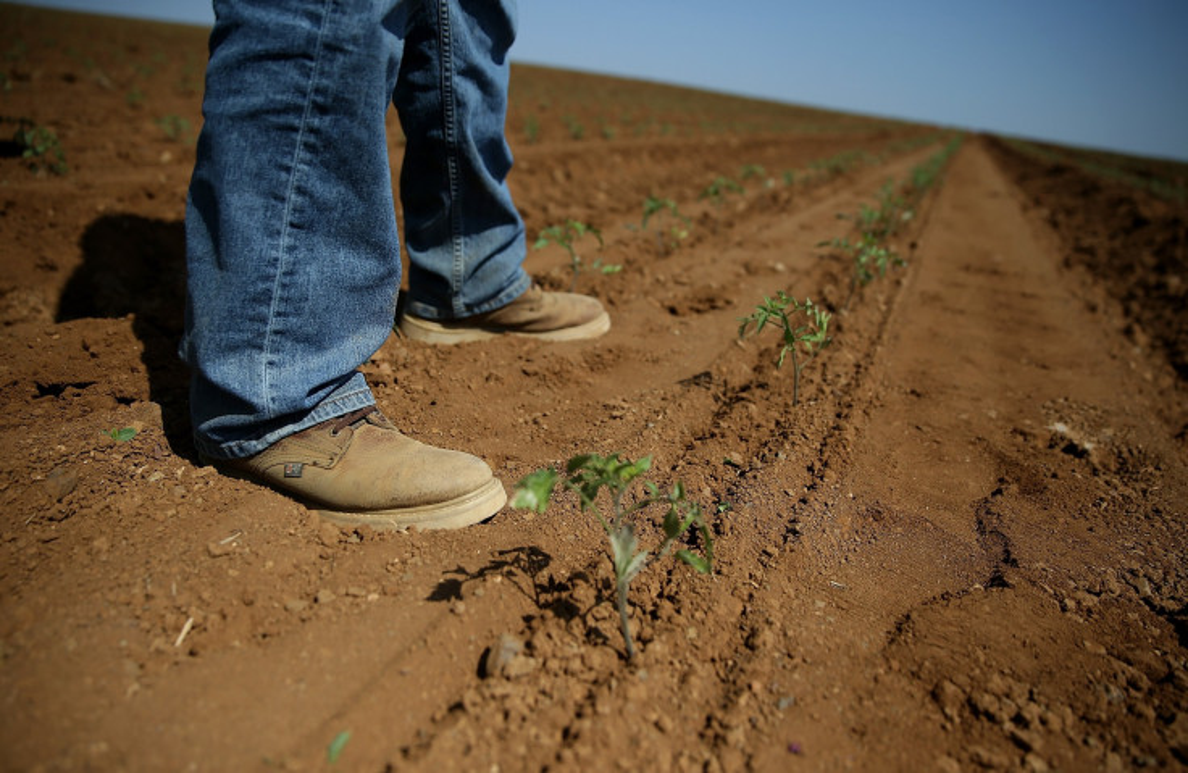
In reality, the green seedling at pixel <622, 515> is 14 cm wide.
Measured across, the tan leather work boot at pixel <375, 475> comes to 9 cm.
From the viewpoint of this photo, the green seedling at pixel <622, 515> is 55 cm away.
